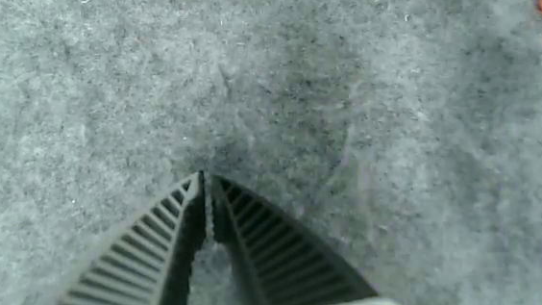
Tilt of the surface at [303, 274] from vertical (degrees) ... 33
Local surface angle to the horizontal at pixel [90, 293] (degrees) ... 59
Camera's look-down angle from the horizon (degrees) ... 77
